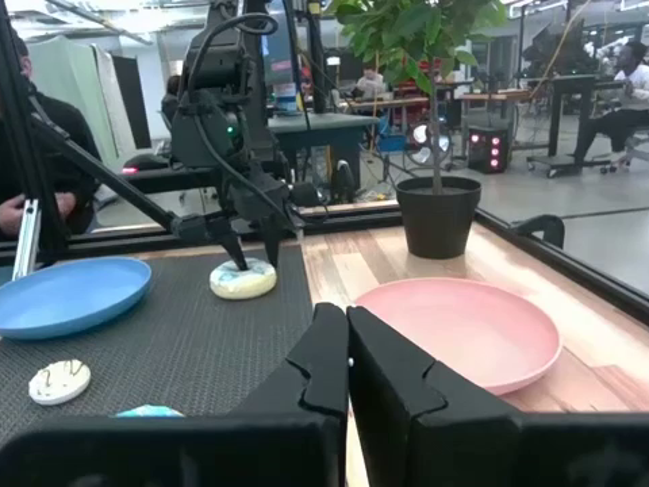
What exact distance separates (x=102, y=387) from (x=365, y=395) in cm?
38.7

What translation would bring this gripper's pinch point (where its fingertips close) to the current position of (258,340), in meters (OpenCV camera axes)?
(-0.074, 0.081, 0.345)

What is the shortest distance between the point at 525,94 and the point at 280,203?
4004 millimetres

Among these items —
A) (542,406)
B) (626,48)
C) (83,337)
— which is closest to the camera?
(542,406)

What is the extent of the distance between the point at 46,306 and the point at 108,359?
0.607 feet

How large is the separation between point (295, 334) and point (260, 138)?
0.36 meters

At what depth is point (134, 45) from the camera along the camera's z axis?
366.4 centimetres

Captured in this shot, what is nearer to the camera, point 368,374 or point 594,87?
point 368,374

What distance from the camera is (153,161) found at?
1114 mm

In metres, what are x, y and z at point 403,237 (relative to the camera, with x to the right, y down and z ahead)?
(0.127, -0.010, 0.719)

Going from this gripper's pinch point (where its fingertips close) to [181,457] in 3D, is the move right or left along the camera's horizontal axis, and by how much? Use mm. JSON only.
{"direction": "left", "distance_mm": 17}

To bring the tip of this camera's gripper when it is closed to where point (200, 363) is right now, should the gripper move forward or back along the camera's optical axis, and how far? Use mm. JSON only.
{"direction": "forward", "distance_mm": 310}

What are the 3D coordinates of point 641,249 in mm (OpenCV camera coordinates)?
(1871, 36, 2669)

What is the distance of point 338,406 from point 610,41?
453.9 cm

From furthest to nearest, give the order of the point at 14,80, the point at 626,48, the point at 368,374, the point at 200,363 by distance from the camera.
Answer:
1. the point at 626,48
2. the point at 14,80
3. the point at 200,363
4. the point at 368,374

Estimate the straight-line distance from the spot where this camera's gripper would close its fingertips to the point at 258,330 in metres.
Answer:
0.38

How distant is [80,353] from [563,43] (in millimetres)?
4298

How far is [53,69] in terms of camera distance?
97.52 inches

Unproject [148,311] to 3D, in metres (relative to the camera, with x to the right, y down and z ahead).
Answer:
(-0.218, 0.084, 0.527)

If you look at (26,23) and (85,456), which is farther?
(26,23)

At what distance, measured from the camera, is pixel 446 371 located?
7.1 cm

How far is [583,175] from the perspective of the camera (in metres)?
3.97

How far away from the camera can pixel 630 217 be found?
3178 mm

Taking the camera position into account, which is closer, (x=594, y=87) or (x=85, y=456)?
(x=85, y=456)

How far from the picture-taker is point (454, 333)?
437mm

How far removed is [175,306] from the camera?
21.06 inches

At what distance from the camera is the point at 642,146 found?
13.114 feet
